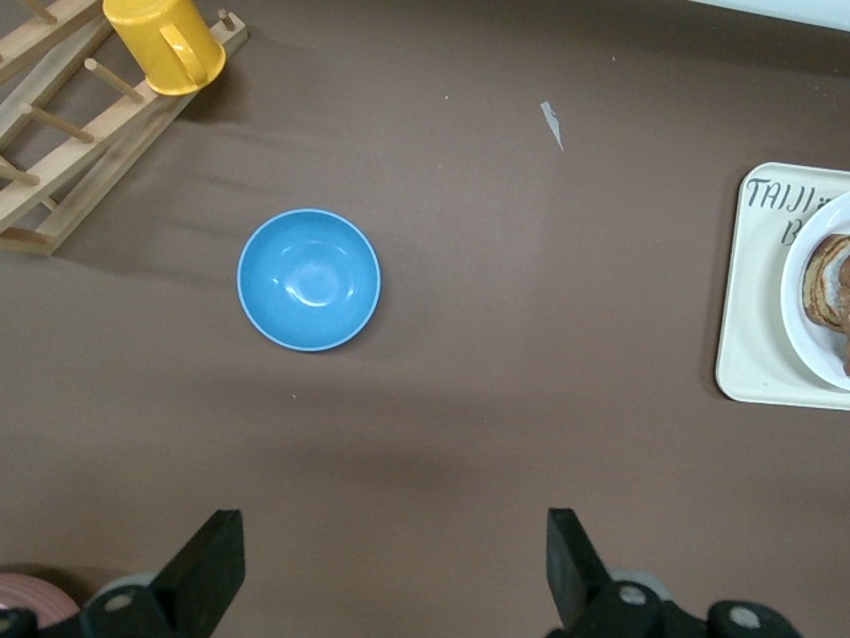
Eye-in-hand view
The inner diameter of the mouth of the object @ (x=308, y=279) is 0.120 metres.
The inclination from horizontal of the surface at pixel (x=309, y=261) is 13 deg.
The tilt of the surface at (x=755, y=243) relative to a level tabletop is 0 deg.
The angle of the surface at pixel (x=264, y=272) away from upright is 44 deg.
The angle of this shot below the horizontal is 85 deg.
